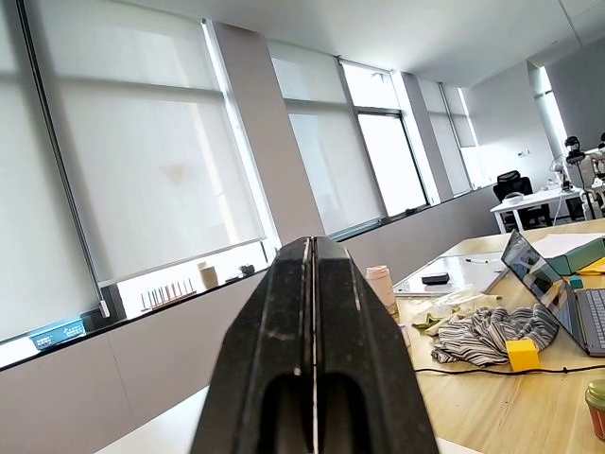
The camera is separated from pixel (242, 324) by 6 centimetres.
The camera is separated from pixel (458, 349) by 65 centimetres.
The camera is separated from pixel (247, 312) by 6 centimetres.
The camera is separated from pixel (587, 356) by 55 centimetres.
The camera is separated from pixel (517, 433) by 44 centimetres.
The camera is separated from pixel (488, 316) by 75 centimetres.
